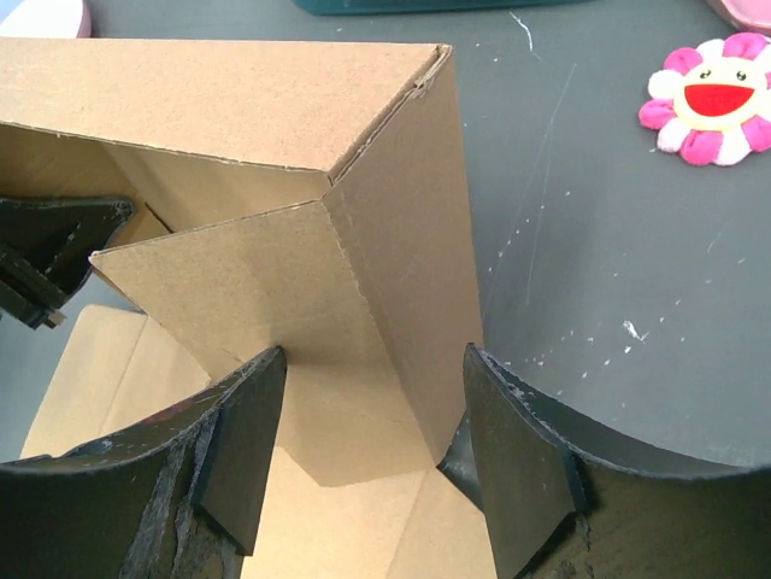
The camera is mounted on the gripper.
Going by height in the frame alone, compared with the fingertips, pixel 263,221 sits higher.
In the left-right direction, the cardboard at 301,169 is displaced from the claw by 0.6 inches to the left.
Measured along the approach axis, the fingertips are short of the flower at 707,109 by 5.9 inches.
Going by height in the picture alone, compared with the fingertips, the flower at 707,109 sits higher.
